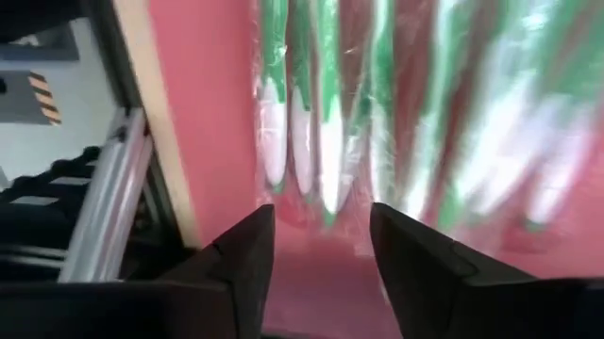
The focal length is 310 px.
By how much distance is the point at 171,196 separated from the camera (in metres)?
0.21

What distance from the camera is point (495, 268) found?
2.43 inches

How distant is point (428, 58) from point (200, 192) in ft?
0.50

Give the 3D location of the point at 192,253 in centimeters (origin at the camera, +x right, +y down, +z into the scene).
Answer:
(-8.1, 6.6, 23.2)

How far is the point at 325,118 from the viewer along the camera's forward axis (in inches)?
5.85

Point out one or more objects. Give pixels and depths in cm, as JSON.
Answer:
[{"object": "pink tray", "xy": [203, 123], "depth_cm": 17.4}]

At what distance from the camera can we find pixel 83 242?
0.17 meters

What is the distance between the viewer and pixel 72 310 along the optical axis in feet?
0.12

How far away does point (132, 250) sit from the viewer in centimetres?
20.1

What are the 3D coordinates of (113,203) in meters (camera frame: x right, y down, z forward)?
(-0.107, 0.021, 0.175)

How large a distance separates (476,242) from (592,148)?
2.51 inches

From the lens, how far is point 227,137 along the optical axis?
173 millimetres

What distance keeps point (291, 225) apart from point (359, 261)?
4.5 cm

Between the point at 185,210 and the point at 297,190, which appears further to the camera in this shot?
the point at 185,210

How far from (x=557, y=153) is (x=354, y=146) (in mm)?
86

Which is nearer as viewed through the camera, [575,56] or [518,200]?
[575,56]

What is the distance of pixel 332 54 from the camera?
0.442 feet

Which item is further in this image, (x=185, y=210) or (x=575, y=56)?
(x=185, y=210)
